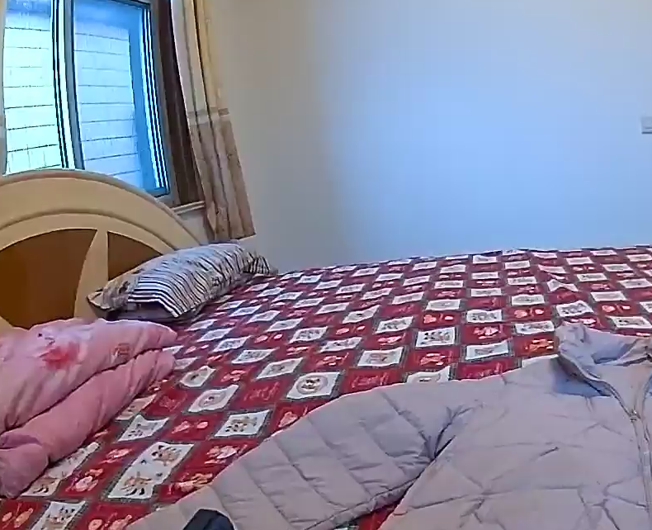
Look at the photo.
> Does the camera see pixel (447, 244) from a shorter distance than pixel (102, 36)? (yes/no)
no
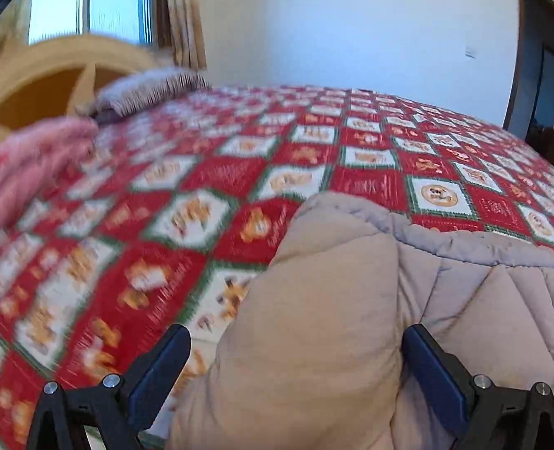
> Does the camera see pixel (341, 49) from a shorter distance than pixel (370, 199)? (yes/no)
no
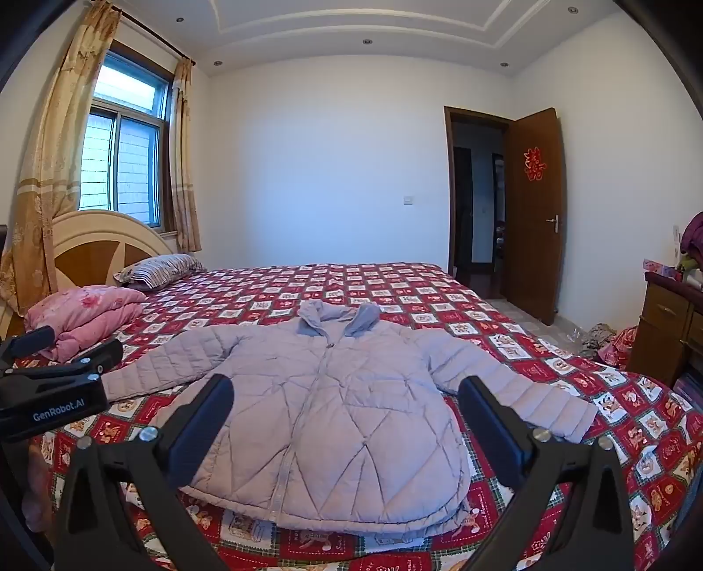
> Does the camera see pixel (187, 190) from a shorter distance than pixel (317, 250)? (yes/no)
yes
